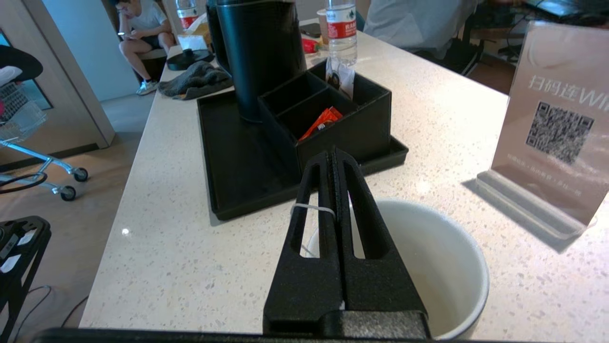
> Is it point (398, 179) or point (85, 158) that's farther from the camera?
point (85, 158)
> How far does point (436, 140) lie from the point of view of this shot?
around 16.2 in
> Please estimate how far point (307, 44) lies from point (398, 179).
around 22.0 in
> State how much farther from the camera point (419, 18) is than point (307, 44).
around 8.8 in
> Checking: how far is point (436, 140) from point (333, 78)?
around 6.4 in
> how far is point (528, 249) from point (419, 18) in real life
around 38.0 in
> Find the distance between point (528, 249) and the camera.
around 10.4 in
